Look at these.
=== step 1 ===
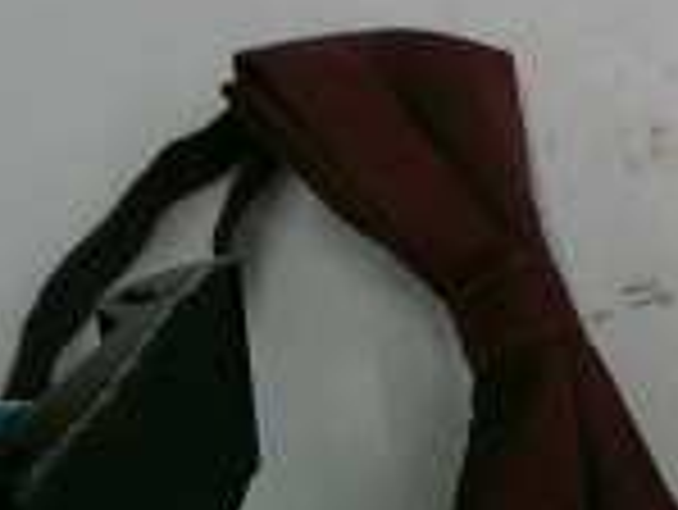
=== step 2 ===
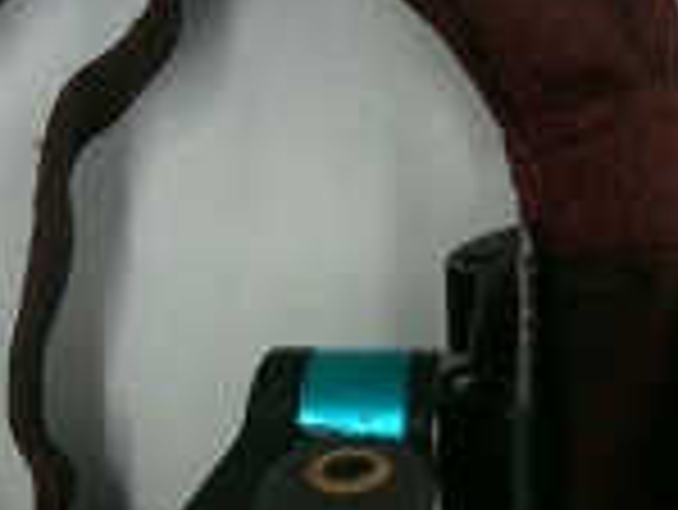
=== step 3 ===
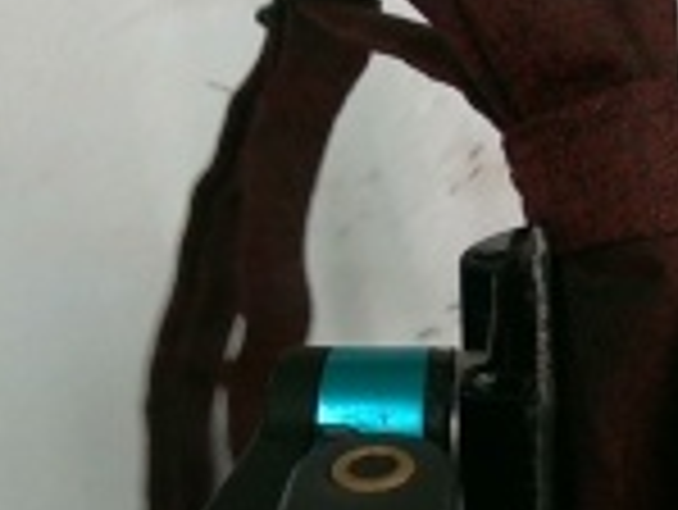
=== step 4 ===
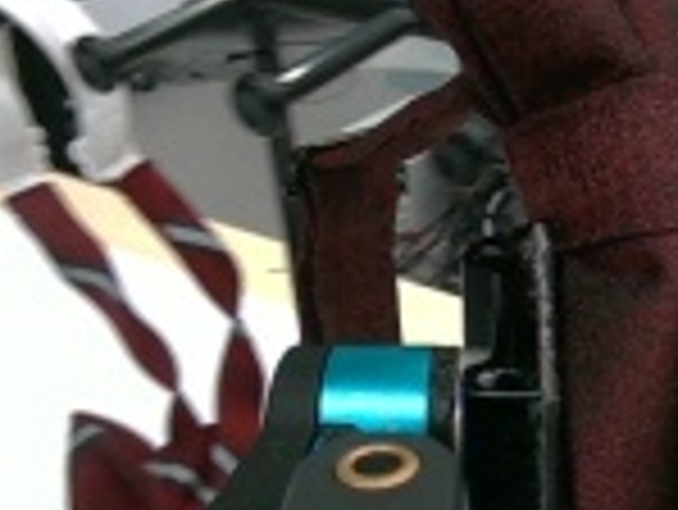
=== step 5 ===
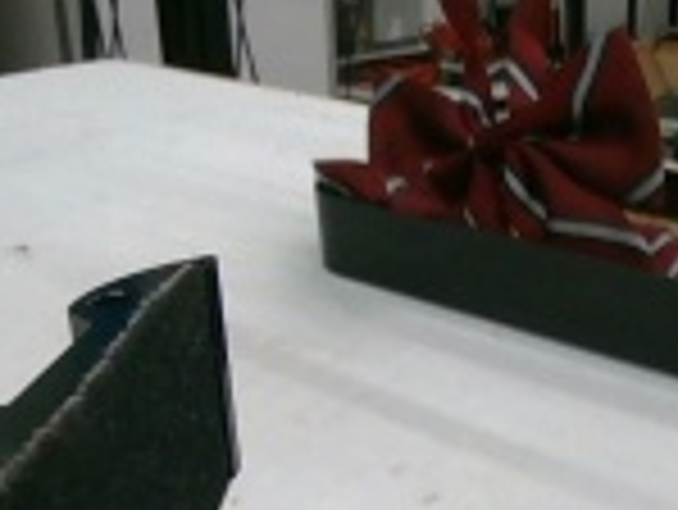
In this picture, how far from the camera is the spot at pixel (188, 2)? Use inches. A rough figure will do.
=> 59
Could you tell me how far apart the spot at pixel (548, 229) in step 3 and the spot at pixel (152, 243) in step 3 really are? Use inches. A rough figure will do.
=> 5
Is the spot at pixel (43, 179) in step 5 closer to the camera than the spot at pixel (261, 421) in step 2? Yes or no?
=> No.
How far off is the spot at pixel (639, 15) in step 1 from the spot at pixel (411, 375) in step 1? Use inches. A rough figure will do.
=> 4
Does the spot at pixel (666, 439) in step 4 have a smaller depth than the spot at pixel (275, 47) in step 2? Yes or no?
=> Yes.
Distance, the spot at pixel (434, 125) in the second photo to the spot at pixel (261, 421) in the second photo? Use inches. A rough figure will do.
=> 2
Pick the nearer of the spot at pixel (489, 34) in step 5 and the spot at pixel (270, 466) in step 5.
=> spot at pixel (270, 466) in step 5
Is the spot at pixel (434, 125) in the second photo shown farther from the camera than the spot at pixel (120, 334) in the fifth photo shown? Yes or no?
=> Yes.
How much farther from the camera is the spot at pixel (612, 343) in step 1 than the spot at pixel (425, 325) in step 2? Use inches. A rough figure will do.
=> 2
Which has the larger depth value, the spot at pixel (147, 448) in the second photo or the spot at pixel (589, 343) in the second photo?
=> spot at pixel (147, 448) in the second photo
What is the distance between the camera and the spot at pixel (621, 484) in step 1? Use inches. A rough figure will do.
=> 6
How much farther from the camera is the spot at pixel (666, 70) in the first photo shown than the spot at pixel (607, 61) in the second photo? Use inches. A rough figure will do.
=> 4
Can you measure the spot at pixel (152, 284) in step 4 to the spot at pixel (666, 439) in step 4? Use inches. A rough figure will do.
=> 17
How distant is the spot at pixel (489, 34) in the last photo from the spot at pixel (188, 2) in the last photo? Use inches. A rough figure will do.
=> 48
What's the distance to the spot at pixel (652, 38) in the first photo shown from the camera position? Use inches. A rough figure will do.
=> 8
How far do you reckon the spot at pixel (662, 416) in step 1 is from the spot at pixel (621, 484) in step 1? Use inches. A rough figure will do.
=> 1
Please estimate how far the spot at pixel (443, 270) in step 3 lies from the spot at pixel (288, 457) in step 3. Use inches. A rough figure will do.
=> 5
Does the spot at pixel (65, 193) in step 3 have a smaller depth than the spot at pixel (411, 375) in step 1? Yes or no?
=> No.
